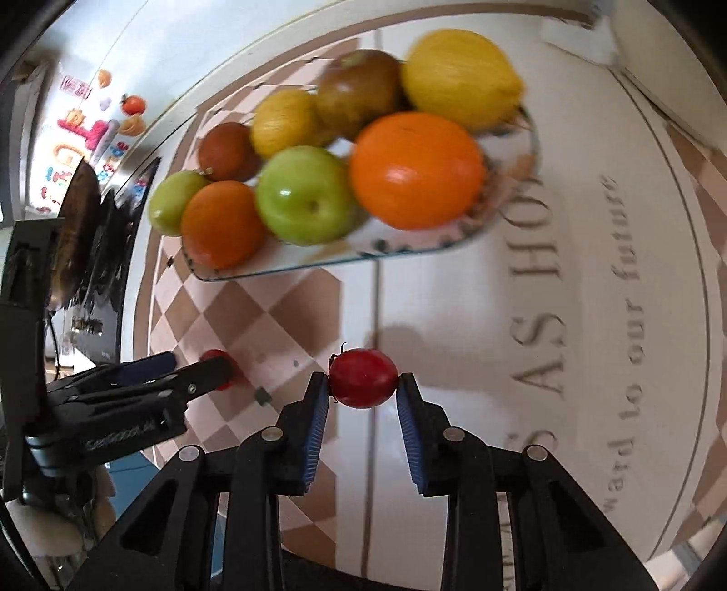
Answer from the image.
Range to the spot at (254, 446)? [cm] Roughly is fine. Around 7 cm.
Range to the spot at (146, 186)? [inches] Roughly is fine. The spot at (146, 186) sits about 14 in away.
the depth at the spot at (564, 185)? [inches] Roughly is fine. It's 5 in away.
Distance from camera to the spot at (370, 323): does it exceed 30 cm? No.
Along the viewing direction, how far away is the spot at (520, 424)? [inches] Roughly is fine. Depth: 5 in.
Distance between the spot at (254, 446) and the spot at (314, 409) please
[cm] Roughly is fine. roughly 3 cm
